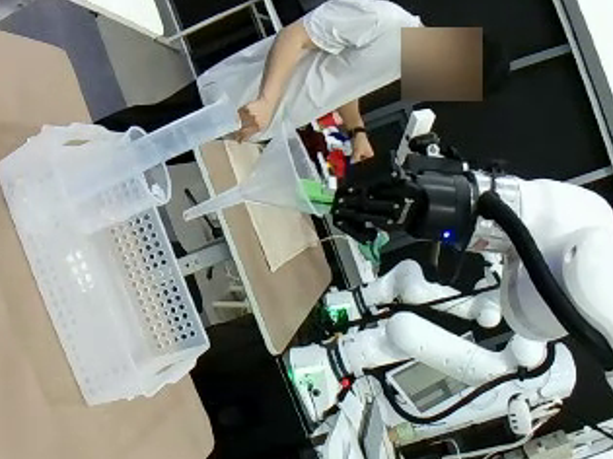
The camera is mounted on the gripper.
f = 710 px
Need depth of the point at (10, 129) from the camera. 72.8 cm
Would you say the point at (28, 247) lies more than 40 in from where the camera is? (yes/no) no
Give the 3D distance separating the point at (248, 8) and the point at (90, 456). 418.8 cm
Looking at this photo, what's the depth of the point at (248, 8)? 447.9 cm
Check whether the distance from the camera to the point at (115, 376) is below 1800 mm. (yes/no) yes
